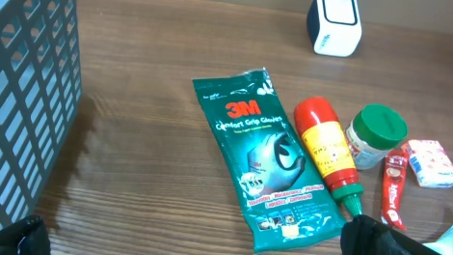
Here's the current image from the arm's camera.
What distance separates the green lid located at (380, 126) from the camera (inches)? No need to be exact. 17 in
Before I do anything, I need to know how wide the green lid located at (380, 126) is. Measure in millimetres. 63 mm
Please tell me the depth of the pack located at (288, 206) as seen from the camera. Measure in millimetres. 398 mm
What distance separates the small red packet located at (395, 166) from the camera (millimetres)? 476 mm
